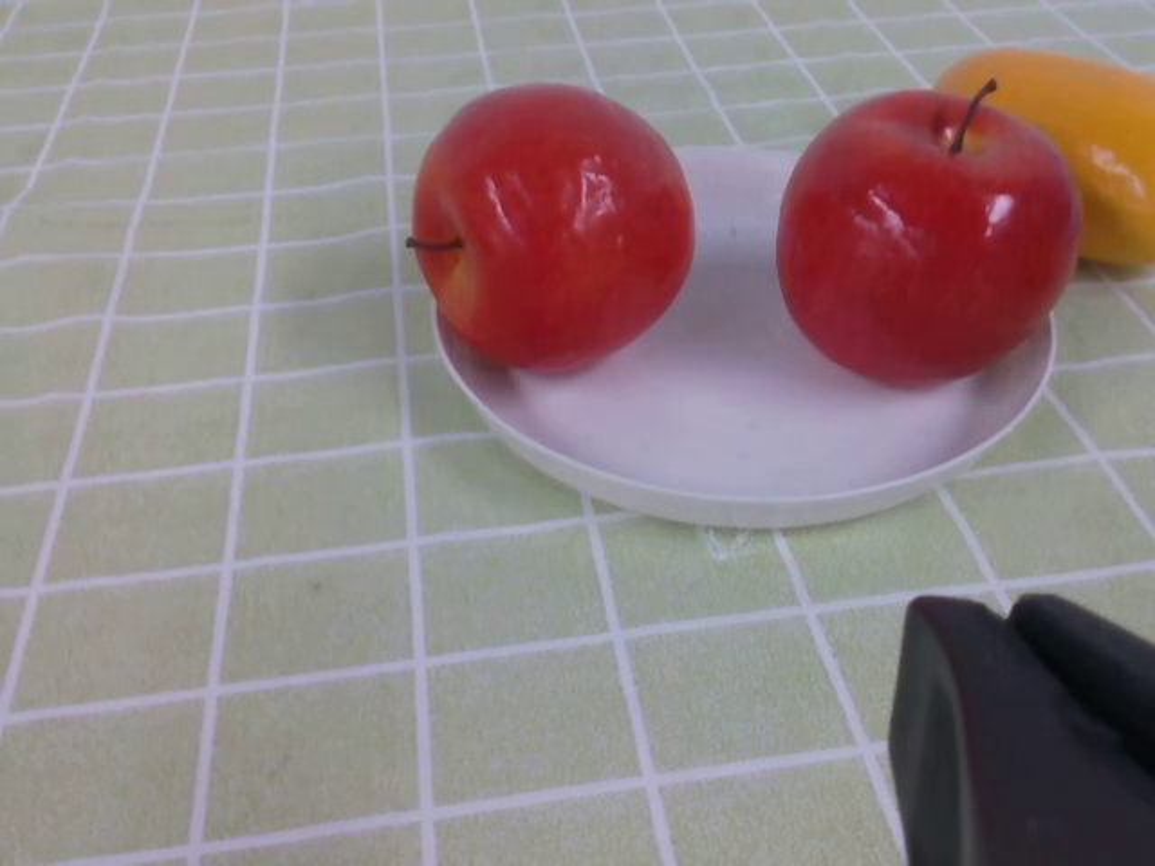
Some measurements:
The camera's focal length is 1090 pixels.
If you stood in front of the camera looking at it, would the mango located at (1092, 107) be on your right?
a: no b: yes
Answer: a
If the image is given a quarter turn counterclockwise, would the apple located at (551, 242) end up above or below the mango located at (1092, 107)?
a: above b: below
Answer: b
